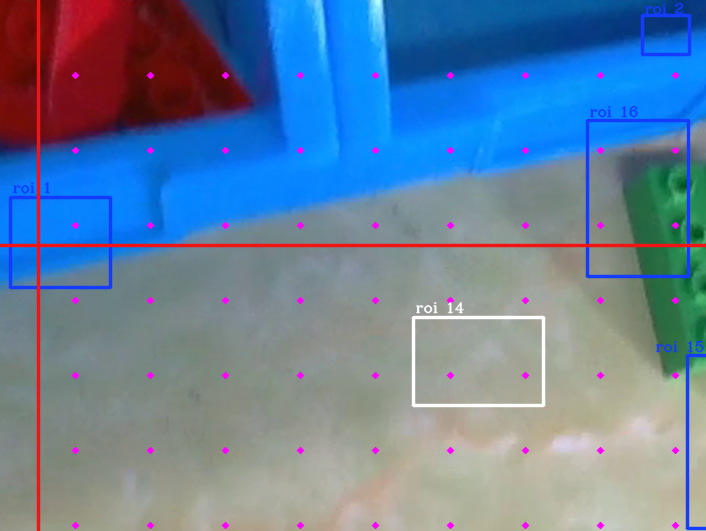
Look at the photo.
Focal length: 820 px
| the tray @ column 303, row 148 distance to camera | 0.194m. |
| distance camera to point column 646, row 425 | 0.238m. |
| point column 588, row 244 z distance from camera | 0.256m. |
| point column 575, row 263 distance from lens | 0.253m. |
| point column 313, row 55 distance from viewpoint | 0.180m. |
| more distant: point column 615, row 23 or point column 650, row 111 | Point column 615, row 23. |
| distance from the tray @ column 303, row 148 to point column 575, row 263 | 0.104m. |
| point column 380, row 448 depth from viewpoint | 0.230m. |
